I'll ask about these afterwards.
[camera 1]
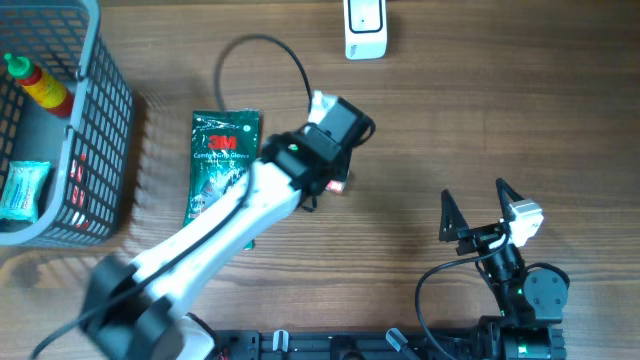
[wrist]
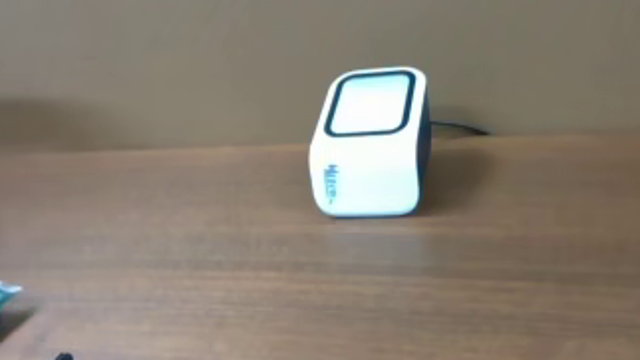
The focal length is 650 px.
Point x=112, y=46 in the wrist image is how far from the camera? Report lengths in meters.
0.739 m.
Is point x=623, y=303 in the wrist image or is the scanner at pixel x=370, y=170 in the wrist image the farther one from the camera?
The scanner at pixel x=370, y=170 in the wrist image.
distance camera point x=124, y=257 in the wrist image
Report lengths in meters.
0.559 m.
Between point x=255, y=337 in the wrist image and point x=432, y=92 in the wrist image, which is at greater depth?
Point x=432, y=92 in the wrist image.
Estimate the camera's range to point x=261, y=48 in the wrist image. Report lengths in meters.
0.676 m.
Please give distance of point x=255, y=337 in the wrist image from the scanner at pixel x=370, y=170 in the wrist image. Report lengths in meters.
0.161 m.
